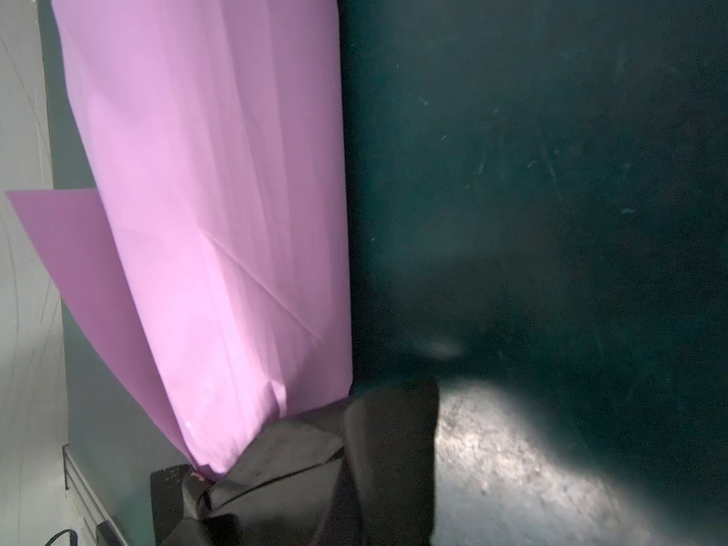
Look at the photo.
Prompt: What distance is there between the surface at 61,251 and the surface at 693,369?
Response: It comes to 24.3 centimetres.

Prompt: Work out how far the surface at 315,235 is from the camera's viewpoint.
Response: Close to 11.9 centimetres.

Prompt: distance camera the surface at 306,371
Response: It's 11.9 centimetres away.

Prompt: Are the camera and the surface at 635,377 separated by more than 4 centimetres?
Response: yes

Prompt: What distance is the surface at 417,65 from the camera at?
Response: The depth is 11.9 centimetres.

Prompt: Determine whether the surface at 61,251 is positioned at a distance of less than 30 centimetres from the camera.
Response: yes

